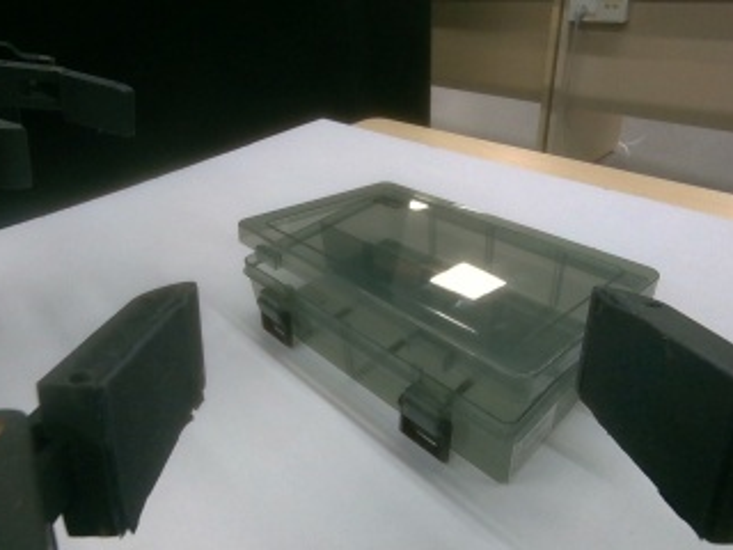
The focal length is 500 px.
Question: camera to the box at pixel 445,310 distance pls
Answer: Roughly 303 millimeters from the viewpoint.

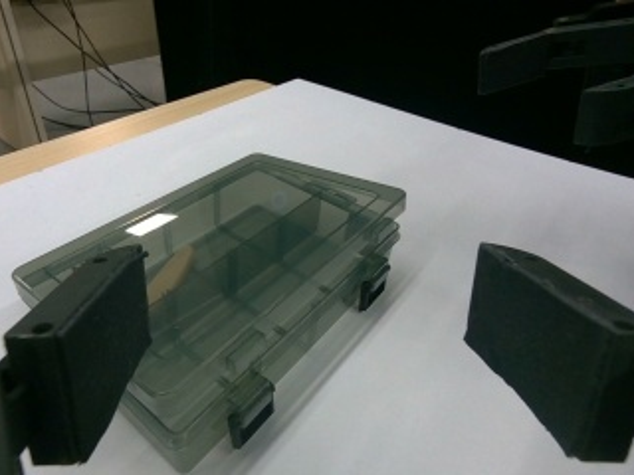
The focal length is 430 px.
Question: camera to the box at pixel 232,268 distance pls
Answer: Roughly 262 millimeters from the viewpoint.

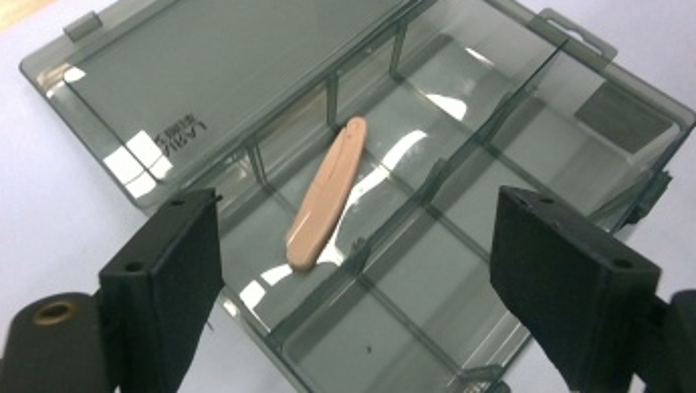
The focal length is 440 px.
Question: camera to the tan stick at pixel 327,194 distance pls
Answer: Roughly 204 millimeters from the viewpoint.

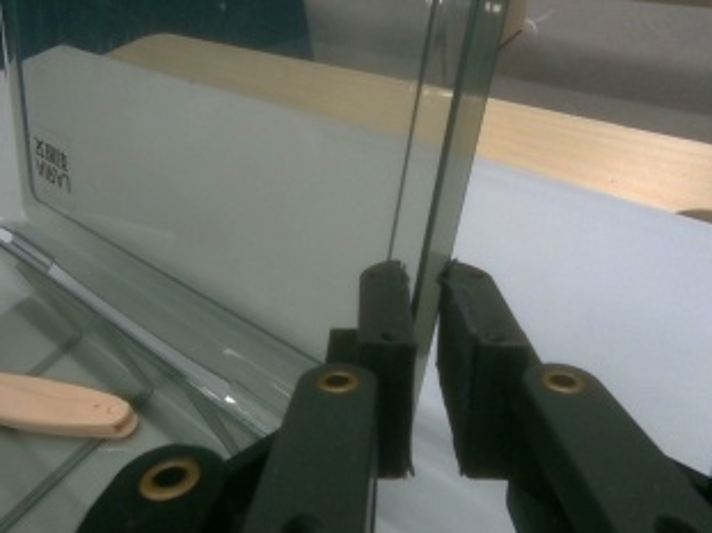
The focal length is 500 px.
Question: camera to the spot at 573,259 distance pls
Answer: Roughly 198 millimeters from the viewpoint.

